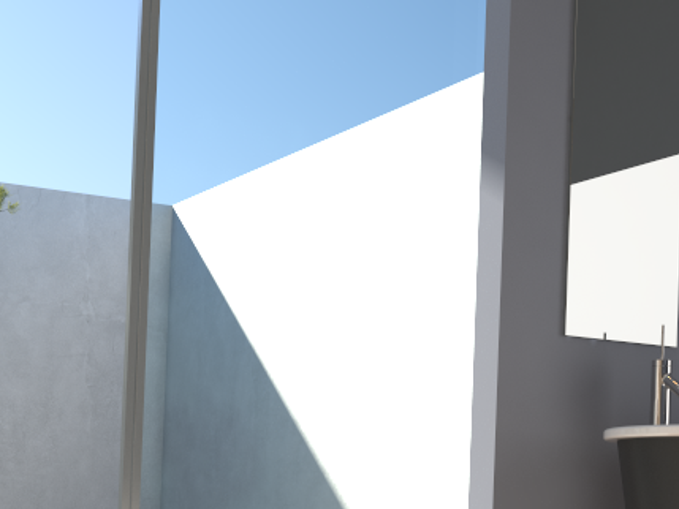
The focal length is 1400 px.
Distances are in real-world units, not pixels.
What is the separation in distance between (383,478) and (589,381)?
58 cm

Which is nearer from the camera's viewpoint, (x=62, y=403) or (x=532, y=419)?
(x=532, y=419)

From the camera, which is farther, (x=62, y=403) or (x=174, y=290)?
(x=62, y=403)

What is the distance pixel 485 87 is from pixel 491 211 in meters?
0.31

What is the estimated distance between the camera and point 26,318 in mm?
8939

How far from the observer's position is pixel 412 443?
335 cm

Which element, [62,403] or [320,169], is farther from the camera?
[62,403]

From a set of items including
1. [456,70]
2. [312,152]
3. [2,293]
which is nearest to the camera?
[312,152]

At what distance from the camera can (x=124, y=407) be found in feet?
9.82

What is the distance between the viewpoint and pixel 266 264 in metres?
3.22

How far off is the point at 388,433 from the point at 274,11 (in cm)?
101

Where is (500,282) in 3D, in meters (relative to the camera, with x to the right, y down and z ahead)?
(0.38, 0.07, 3.40)

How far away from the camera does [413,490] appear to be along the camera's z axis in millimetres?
3337

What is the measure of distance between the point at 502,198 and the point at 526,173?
0.09 m

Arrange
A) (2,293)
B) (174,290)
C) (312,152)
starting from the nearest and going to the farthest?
(174,290), (312,152), (2,293)

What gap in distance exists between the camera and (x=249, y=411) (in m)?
3.15

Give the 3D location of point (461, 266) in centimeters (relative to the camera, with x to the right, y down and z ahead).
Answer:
(30, 3, 349)

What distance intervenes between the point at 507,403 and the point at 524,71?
0.80 metres

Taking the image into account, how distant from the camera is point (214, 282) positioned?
3.15 meters

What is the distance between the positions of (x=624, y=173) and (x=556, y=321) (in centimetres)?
43

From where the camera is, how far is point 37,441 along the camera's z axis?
885cm

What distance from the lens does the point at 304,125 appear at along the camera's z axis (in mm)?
3318

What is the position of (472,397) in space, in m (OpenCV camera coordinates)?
(0.32, 0.35, 3.43)
